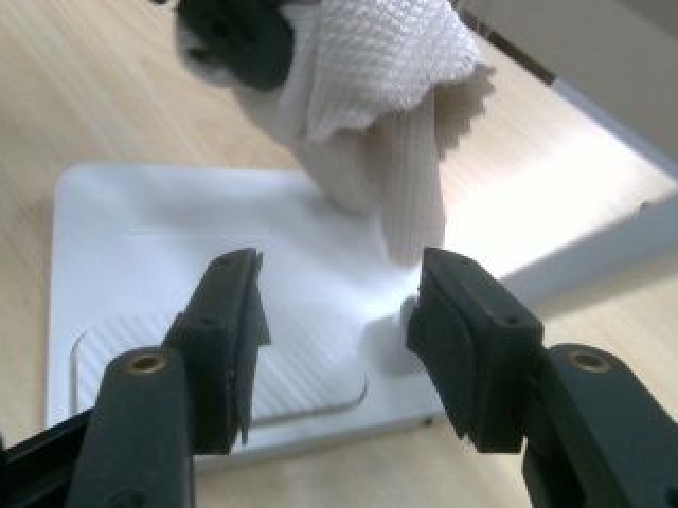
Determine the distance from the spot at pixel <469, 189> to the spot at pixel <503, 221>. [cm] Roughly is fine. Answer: About 3 cm
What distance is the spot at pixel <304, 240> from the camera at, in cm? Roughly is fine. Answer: About 19 cm
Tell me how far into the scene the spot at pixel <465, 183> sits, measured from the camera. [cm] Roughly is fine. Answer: About 29 cm
